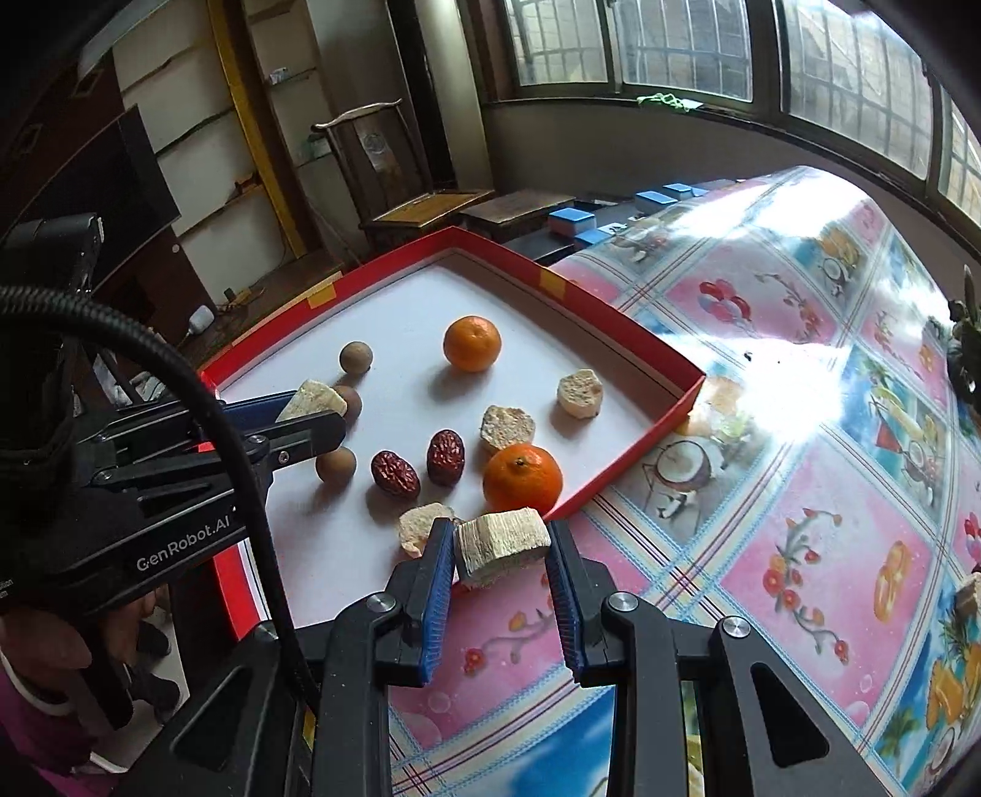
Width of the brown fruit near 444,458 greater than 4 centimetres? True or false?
false
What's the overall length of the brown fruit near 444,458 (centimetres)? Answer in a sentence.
The maximum extent of the brown fruit near 444,458 is roughly 2.8 centimetres.
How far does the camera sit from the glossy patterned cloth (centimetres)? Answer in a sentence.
The glossy patterned cloth has a depth from the camera of 14.9 centimetres.
